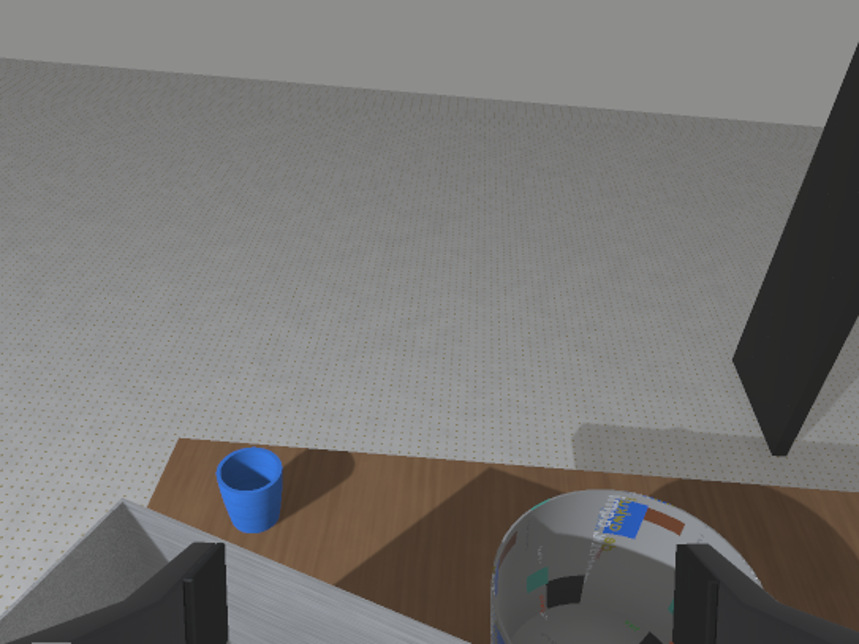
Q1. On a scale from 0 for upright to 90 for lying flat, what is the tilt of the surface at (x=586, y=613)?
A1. Around 88 degrees

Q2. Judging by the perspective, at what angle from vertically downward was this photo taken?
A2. Around 55 degrees

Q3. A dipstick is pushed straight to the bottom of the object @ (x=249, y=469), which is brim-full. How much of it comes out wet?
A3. Around 4.3 centimetres

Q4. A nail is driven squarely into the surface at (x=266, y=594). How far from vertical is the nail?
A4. Around 90 degrees

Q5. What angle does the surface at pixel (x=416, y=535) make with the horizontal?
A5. Around 0 degrees

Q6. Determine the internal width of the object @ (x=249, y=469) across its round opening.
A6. Around 4.0 centimetres

